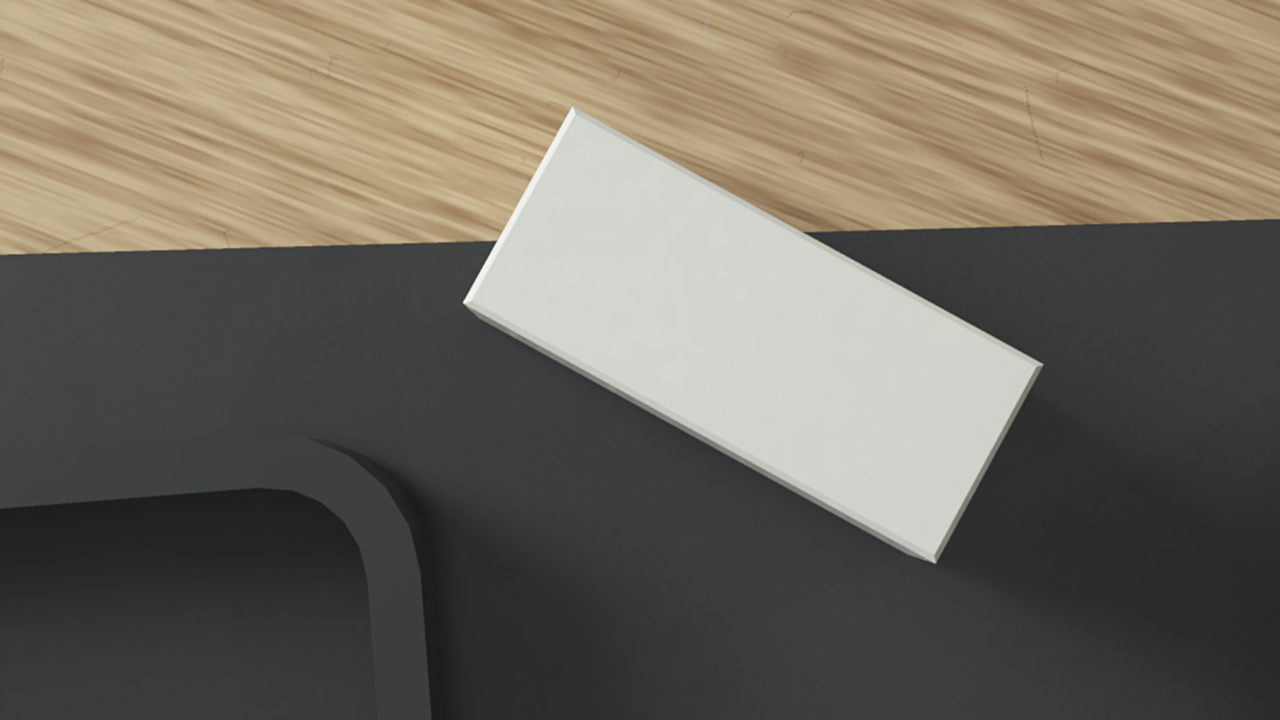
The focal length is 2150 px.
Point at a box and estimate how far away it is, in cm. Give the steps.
Location: (752, 336)
Edges: (516, 208), (987, 466)
Apparent size = sqrt((987 - 516)**2 + (466 - 208)**2) = 537 px
Physical size ~ 6.9 cm
Depth = focal length * physical size / apparent size = 2150 * 6.9 / 537 = 27.6 cm
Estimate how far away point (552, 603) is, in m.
0.30
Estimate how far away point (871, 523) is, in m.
0.27
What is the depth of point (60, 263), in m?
0.30
